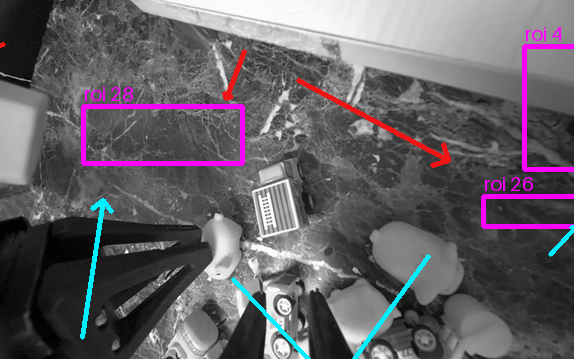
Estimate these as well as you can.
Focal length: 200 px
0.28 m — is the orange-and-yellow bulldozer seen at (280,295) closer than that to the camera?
yes
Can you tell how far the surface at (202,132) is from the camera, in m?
0.193
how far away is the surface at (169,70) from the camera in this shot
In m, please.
0.213
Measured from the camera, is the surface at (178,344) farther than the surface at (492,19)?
yes
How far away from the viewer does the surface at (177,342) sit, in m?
0.161
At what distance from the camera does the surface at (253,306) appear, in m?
0.079
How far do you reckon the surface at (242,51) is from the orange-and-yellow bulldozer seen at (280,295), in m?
0.189
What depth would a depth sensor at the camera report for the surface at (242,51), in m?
0.182
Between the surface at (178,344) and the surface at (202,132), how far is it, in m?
0.169
